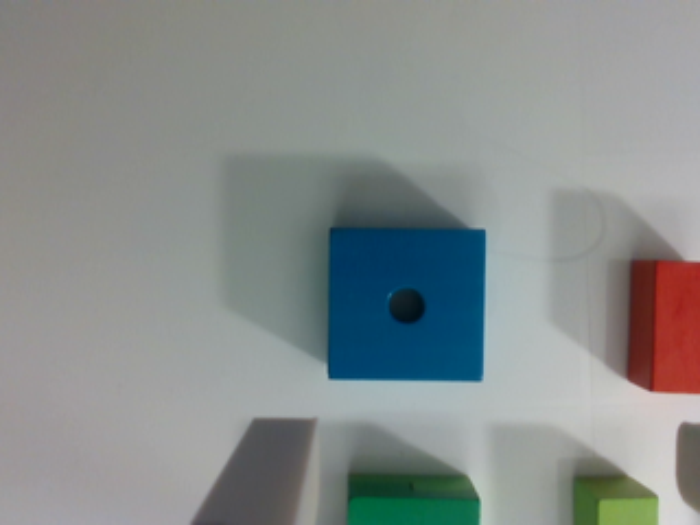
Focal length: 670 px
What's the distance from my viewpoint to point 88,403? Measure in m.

Around 0.331 m.

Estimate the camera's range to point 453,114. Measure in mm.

Around 326 mm.

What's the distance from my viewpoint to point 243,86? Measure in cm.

Around 32.6 cm.

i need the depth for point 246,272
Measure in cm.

Around 32.9 cm.

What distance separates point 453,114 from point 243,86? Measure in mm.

Around 103 mm.

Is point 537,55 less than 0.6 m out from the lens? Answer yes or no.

Yes.

